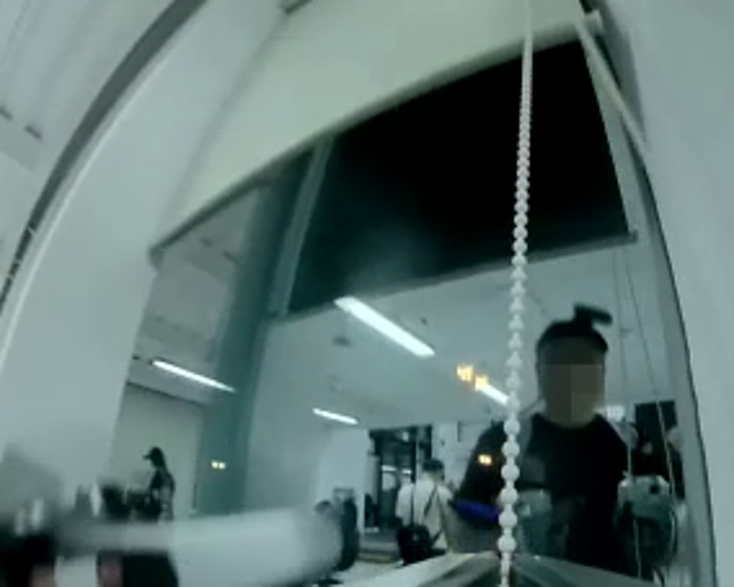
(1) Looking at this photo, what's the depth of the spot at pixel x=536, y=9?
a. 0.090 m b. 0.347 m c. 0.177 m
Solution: b
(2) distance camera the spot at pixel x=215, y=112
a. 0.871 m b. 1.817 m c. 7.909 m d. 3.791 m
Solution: a
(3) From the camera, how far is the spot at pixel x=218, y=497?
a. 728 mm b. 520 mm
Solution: a
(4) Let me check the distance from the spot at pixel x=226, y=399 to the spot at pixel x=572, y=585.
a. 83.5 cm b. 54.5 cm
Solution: a
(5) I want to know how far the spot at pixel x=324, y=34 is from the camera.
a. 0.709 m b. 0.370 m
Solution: a
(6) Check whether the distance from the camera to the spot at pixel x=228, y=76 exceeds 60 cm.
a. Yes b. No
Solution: a
